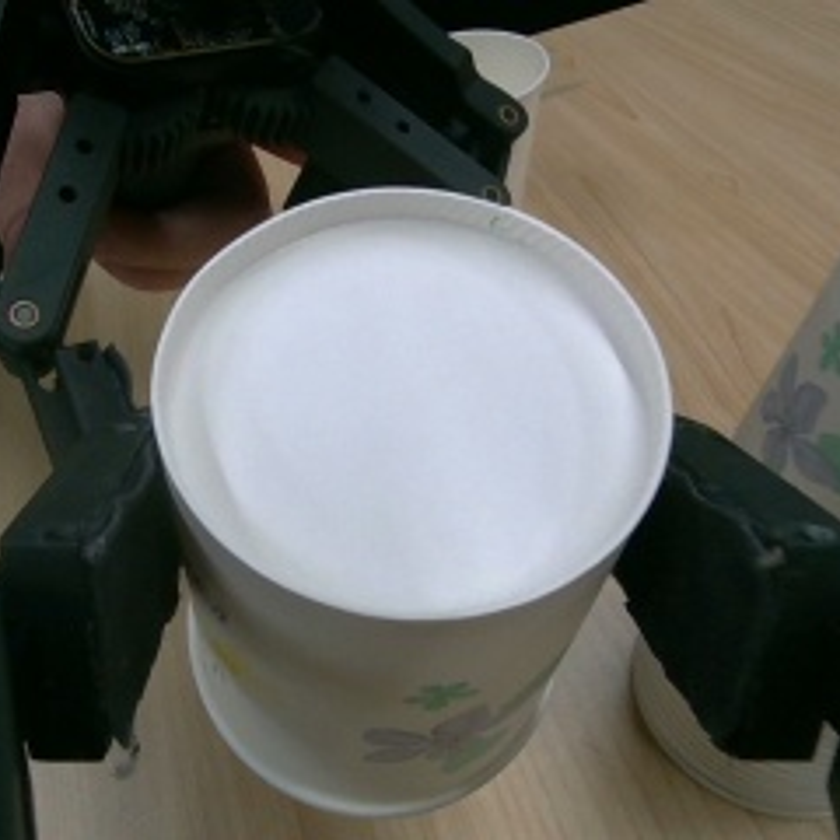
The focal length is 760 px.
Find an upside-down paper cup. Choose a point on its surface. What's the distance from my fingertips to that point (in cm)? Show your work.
Where the fingertips would meet: pixel (391, 463), depth ~ 11.2 cm
Upside-down paper cup: pixel (407, 509), depth ~ 7.8 cm
Ahead = object depth - fingertip depth = 7.8 - 11.2 = -3.4 cm
Right of the fingertips ~ -0.1 cm
Down from the fingertips ~ 0.3 cm
Distance = sqrt(ahead**2 + right**2 + down**2) = sqrt((-3.4)**2 + (-0.1)**2 + 0.3**2) = 3.4 cm
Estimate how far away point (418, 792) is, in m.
0.10
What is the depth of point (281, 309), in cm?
9.1
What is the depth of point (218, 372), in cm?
8.7
